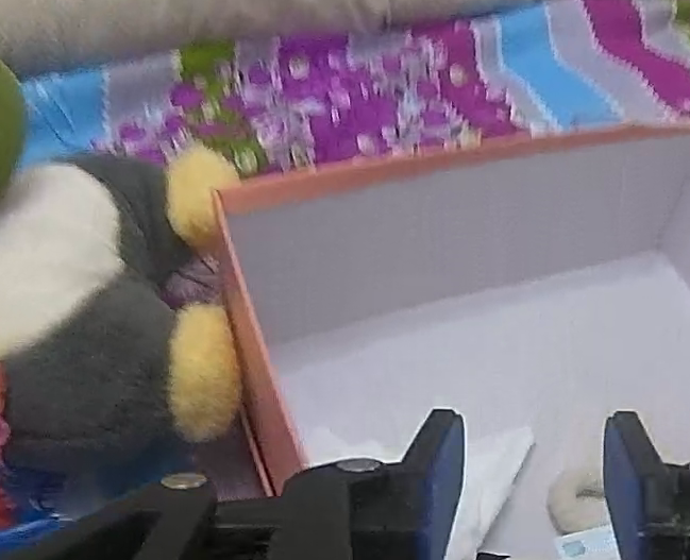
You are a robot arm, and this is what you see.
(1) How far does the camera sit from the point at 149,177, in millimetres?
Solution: 406
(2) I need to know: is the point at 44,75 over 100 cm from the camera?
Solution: no
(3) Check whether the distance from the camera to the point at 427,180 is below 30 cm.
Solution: no
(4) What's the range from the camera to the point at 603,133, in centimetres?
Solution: 42.6
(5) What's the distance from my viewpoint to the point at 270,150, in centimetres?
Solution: 54.1
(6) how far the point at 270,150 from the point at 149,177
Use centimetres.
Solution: 14.8
